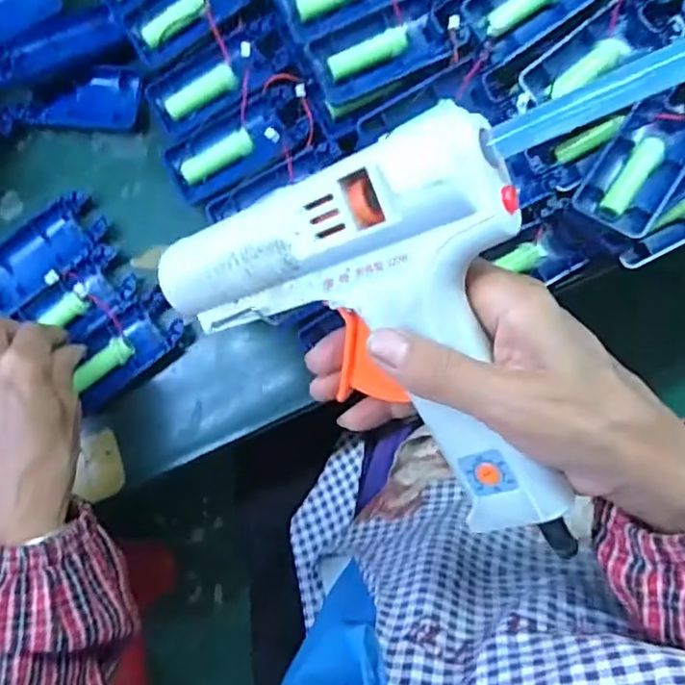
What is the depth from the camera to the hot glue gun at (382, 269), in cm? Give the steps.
Edges: (358, 151), (572, 555)
Real size across the line of sight ≈ 18.5 cm
Apparent size = √((572 − 358)² + (555 − 151)²) = 457 px
Focal length ≈ 610 px
Distance from the camera = focal length × real size / apparent size = 610 × 18.5 / 457 = 24.7 cm
